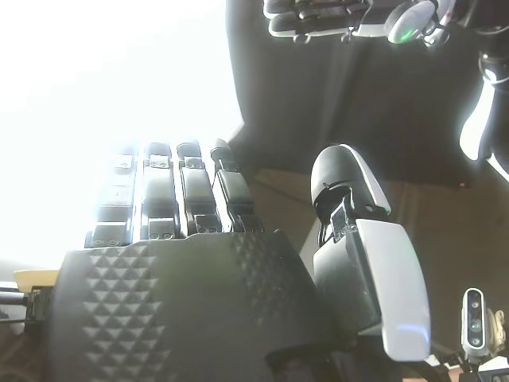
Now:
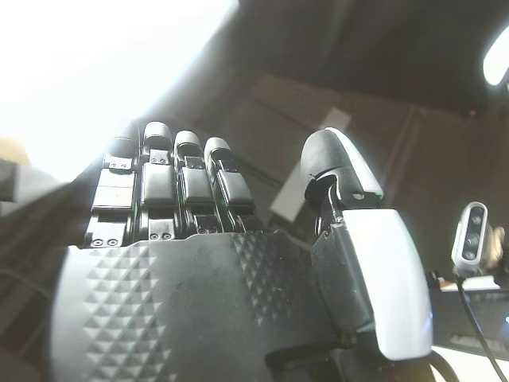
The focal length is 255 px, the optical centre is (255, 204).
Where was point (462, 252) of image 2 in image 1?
[468, 340]
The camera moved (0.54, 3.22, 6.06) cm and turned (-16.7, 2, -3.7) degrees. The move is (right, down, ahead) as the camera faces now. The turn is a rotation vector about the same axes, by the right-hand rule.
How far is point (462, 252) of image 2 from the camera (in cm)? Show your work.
In image 1: (468, 340)
Lens distortion: too large to triangulate
Depth by eye ≈ 27.3 cm
